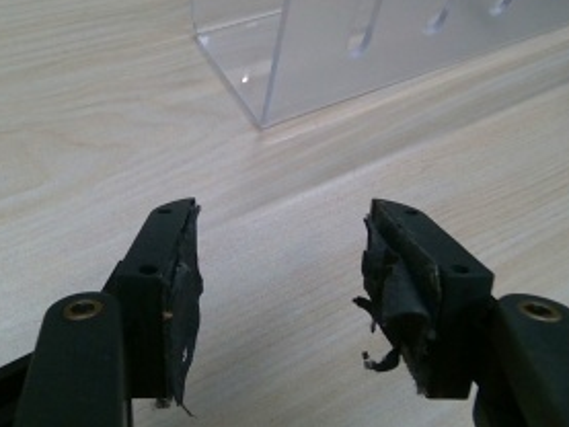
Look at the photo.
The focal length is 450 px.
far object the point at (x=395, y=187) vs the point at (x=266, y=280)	point at (x=395, y=187)
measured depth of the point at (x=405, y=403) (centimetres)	13.9
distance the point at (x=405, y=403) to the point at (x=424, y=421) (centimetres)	0.7
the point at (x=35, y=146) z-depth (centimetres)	16.2
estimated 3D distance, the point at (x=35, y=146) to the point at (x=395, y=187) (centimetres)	14.1
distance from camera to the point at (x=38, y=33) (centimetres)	19.4
